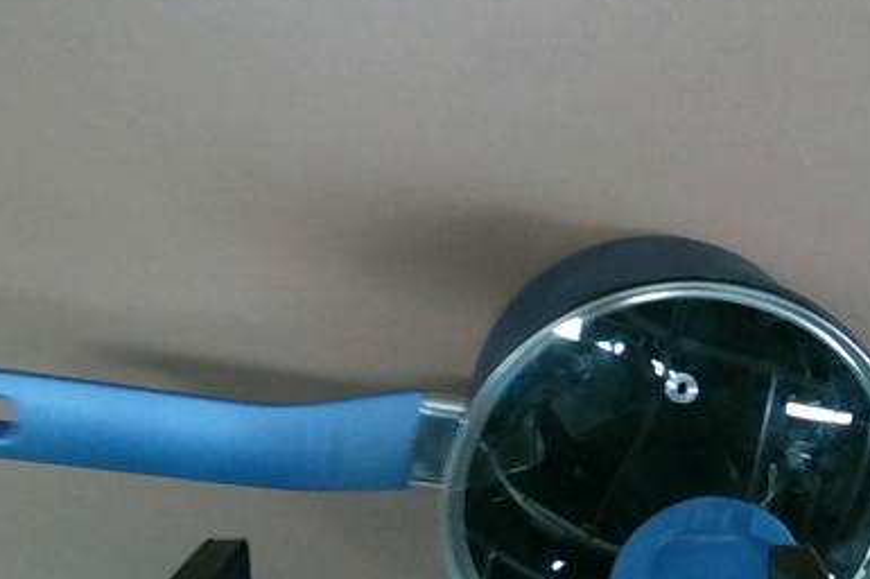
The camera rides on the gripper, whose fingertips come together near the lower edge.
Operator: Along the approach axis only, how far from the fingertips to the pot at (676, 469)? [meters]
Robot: 0.138 meters
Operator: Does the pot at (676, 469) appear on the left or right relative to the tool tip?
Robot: right
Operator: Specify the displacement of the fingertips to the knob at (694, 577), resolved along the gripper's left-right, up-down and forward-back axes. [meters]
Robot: 0.048 meters right, 0.051 meters down and 0.094 meters forward
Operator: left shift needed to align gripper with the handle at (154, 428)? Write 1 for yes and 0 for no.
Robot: 1
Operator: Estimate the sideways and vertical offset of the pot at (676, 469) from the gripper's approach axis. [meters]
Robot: 0.048 meters right and 0.033 meters down
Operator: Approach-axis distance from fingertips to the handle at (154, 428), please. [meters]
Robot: 0.118 meters
